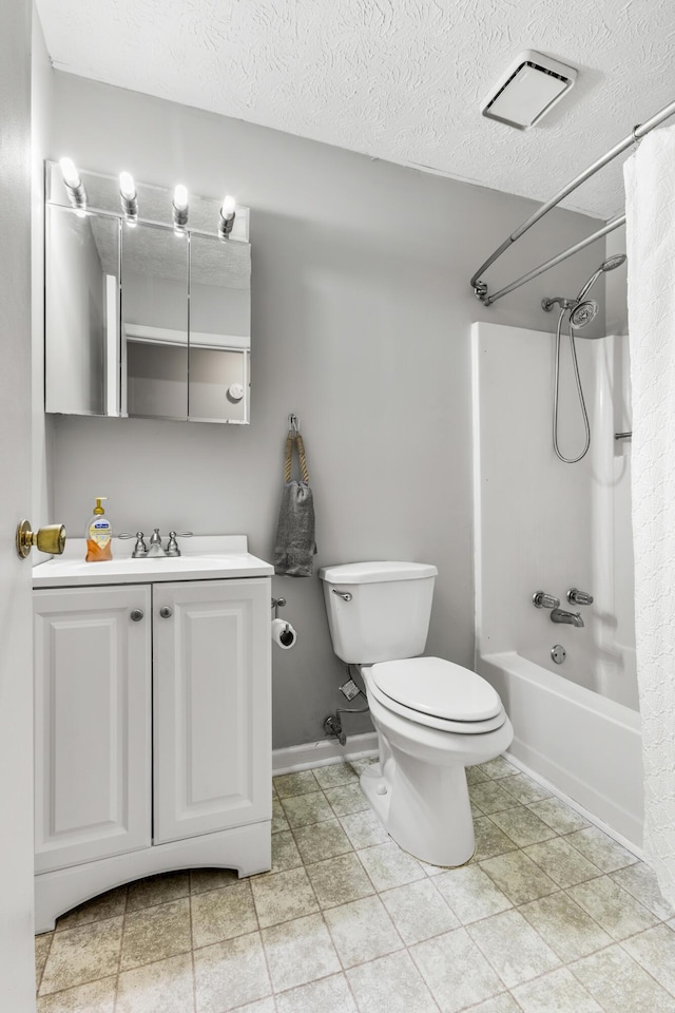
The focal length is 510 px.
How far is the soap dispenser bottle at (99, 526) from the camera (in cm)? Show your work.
Endpoints: (99, 497), (99, 562)
Actual span ≈ 19.5 cm
Span in the image = 562 − 497 = 65 px
Depth = focal length × actual span / span in the image = 510 × 19.5 / 65 = 153.0 cm
